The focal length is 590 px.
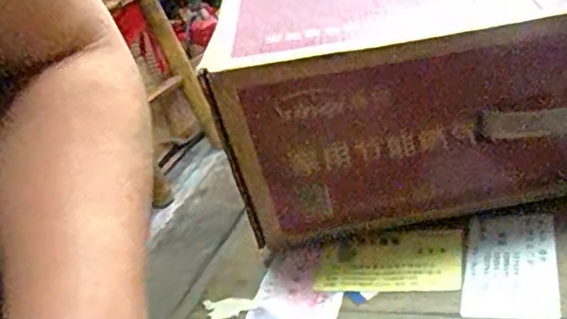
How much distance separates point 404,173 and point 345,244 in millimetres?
59

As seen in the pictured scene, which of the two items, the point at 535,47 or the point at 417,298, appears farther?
the point at 417,298

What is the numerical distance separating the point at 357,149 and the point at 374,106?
1.16 inches

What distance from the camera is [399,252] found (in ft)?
1.16

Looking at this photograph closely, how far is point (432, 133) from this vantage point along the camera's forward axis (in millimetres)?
338

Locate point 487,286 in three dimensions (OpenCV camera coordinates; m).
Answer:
(0.116, 0.073, 0.318)

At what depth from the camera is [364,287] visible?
1.118 ft

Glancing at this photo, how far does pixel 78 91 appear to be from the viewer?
311 millimetres

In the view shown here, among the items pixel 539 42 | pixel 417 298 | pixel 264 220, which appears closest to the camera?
pixel 539 42

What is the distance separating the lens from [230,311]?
0.36 meters

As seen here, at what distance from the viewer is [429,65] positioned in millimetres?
314

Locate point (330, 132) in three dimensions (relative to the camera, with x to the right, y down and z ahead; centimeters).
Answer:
(2.8, -1.6, 33.7)

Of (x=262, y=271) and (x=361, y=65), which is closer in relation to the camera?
(x=361, y=65)

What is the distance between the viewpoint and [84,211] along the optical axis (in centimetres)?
28.7

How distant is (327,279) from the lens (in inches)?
13.96

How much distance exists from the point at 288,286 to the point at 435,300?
9.0 cm

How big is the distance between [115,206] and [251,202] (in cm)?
8.8

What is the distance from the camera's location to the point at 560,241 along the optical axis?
0.33 metres

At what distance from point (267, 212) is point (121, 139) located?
92 mm

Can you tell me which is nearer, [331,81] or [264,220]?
[331,81]

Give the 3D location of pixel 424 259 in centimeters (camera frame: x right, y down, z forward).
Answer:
(8.5, 6.1, 34.5)

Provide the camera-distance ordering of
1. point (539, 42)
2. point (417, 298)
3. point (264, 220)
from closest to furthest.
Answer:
point (539, 42), point (417, 298), point (264, 220)

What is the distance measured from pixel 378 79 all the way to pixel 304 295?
0.13m
